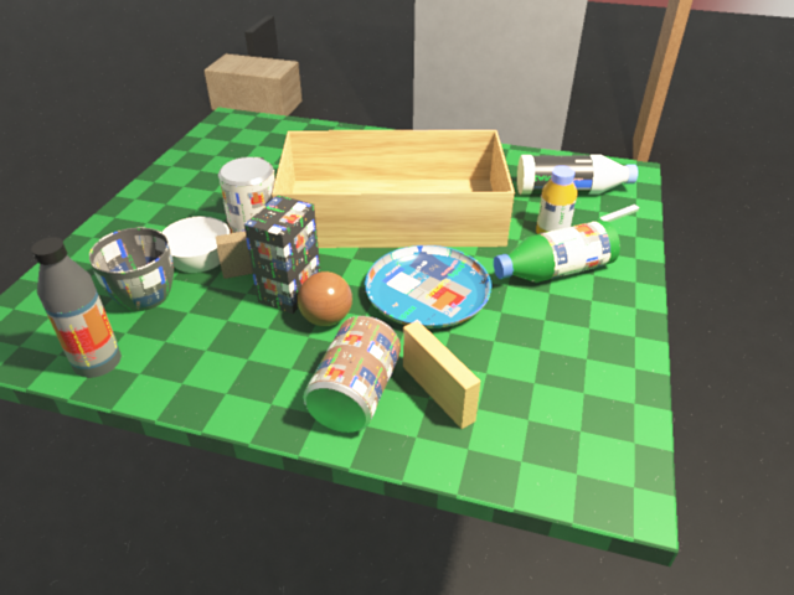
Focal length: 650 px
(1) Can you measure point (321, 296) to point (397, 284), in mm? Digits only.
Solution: 137
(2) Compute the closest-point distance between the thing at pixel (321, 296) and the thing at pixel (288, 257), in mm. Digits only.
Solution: 10
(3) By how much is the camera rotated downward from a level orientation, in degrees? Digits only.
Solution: 41
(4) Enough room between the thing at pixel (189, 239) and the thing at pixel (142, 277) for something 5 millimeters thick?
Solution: yes
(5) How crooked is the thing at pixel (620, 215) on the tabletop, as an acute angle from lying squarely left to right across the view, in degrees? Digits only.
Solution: 30
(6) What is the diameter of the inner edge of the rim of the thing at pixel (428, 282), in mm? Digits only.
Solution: 159
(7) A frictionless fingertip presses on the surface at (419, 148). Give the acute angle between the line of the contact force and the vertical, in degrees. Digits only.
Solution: 90
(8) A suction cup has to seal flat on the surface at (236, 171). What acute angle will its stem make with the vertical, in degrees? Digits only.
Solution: 0
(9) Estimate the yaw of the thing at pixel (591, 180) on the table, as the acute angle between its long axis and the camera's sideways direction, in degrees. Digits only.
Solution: 0
